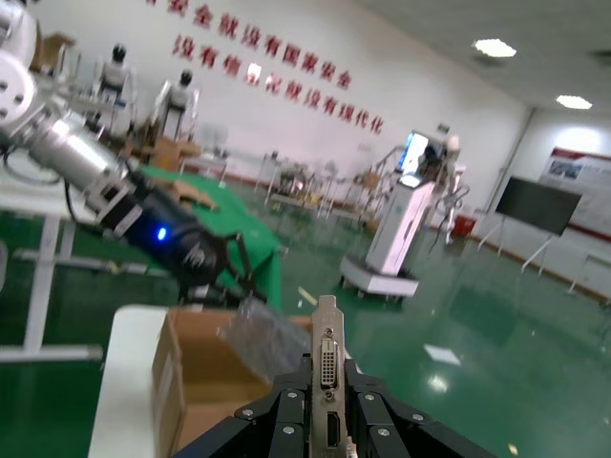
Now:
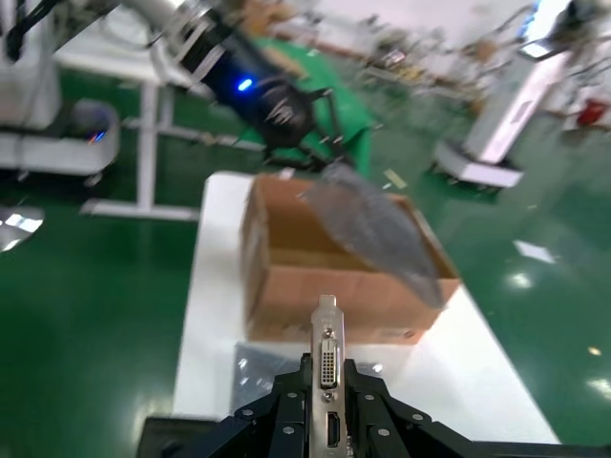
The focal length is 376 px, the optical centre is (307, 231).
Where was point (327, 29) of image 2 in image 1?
[234, 162]
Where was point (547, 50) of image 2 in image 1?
[418, 180]
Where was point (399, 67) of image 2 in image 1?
[301, 194]
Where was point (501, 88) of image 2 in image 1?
[389, 210]
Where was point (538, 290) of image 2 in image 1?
[454, 392]
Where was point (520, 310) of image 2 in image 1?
[441, 416]
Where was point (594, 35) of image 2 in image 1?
[449, 170]
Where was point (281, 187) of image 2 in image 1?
[195, 321]
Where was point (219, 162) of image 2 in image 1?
[124, 291]
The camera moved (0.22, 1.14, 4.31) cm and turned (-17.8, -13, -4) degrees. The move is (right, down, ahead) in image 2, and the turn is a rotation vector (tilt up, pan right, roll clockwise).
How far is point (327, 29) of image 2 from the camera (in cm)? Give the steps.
In image 1: (234, 162)
Lens distortion: small
With the camera's turn undone = (234, 162) rotated by (17.8, 13, 4) degrees = (327, 29)
Shift in x = 327 − 327 = 0 px, too small to triangulate
Estimated depth ≈ 544.5 cm
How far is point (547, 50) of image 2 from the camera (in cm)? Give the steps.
In image 1: (418, 180)
Lens distortion: small
With the camera's turn undone = (418, 180) rotated by (17.8, 13, 4) degrees = (546, 51)
Shift in x = 546 − 547 = -1 px, too small to triangulate
Estimated depth ≈ 275.4 cm
